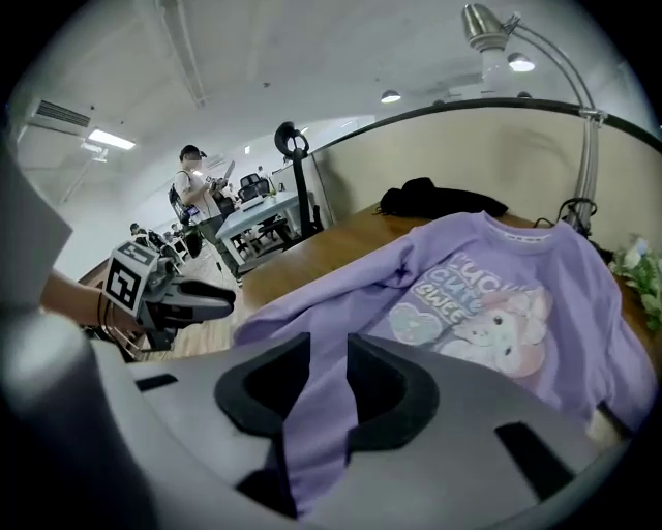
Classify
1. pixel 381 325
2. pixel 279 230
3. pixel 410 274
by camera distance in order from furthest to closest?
pixel 279 230, pixel 410 274, pixel 381 325

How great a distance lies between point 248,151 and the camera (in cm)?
359.1

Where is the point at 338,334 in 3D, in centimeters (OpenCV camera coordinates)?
(1.0, 9.0, 17.3)

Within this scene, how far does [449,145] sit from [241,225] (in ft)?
4.016

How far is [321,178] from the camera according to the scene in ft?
3.216

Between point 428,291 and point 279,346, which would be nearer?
point 279,346

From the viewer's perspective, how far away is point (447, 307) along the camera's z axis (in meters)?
0.151

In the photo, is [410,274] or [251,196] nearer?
[410,274]

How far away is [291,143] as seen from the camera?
2.277 ft

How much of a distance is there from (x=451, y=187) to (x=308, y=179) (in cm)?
103.7

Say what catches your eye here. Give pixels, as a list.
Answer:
- purple cloth (309,414)

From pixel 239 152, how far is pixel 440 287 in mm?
5206

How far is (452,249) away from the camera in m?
0.208

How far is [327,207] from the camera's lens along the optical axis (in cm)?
112.0

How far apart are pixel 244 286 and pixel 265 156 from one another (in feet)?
16.245

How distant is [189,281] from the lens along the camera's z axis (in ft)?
0.673

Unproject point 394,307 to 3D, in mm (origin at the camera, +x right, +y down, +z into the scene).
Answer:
(76, 59, 173)

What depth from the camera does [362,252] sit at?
31.6 cm
